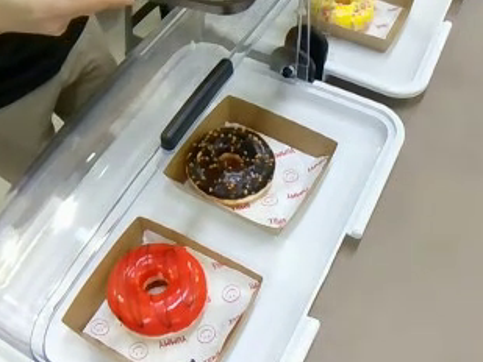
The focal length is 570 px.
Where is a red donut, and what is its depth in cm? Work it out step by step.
Pixel: (157, 291)
Endpoints: (108, 290), (205, 290)
Apparent size = 205 - 108 = 97 px
True size: about 8.9 cm
Depth = focal length * true size / apparent size = 570 * 8.9 / 97 = 52.3 cm
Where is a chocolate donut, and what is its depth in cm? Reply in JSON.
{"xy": [228, 163], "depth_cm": 58.6}
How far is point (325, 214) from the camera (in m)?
0.587
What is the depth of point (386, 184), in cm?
62.5
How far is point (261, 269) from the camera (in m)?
0.546
